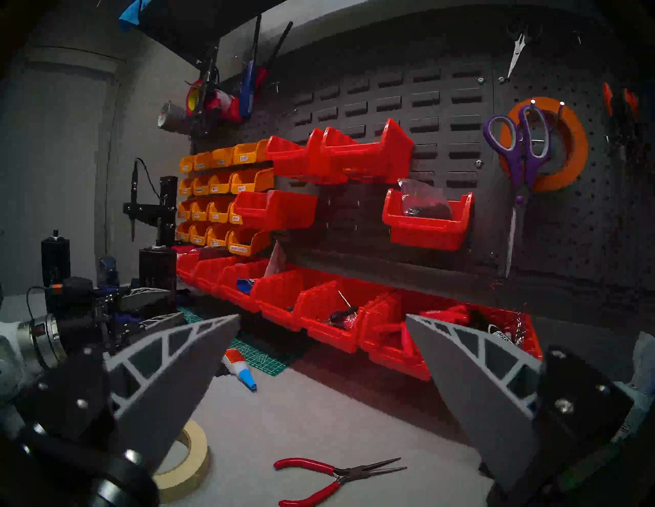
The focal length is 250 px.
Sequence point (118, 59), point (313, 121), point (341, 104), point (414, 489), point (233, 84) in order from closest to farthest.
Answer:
point (414, 489), point (341, 104), point (313, 121), point (233, 84), point (118, 59)

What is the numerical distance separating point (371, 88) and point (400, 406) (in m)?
0.594

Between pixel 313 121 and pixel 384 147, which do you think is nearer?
pixel 384 147

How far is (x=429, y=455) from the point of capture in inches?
10.29

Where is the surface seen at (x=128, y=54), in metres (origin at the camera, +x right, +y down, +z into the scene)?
(-1.688, -1.714, 1.640)

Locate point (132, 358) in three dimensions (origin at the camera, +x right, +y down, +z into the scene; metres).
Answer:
(-0.054, 0.030, 0.062)

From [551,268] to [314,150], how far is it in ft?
1.388

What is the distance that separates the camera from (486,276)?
1.321 feet

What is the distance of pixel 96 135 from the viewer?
1.634m

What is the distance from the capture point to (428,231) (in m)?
0.296

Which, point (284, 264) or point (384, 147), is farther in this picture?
point (284, 264)

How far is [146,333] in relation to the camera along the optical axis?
0.941 ft

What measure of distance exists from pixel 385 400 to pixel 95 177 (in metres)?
2.498

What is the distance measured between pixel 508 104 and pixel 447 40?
0.572 feet

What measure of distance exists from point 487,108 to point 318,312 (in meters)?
0.452

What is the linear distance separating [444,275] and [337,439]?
1.055 feet

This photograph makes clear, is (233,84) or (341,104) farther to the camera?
(233,84)

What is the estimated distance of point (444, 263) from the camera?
1.425 feet

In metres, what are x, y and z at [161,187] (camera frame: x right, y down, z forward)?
(-0.508, -0.200, 0.729)

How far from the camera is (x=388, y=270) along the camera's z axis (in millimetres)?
505

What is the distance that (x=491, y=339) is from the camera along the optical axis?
0.072 meters

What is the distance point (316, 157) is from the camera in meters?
0.406

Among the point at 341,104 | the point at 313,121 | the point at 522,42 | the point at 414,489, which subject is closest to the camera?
the point at 414,489
